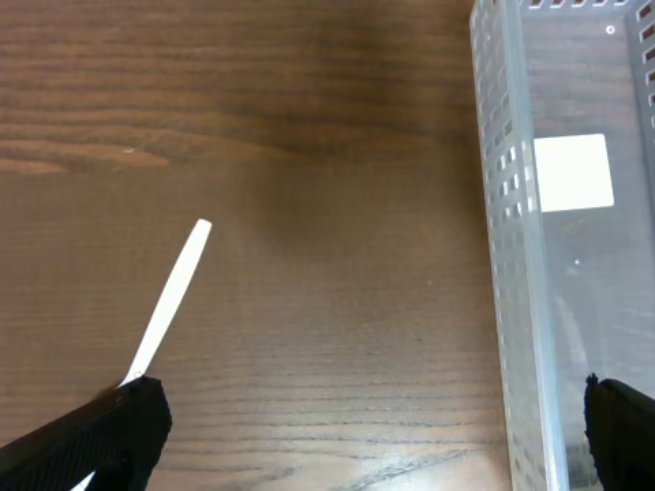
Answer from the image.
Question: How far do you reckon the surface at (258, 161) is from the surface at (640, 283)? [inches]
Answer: Approximately 9.6 in

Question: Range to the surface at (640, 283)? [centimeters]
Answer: Approximately 25.2 cm

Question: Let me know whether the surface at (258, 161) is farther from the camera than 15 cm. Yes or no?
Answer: Yes

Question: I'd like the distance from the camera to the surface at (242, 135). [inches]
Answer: Approximately 10.7 in

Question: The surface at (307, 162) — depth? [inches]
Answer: Approximately 10.6 in

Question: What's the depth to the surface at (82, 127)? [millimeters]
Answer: Approximately 278 mm

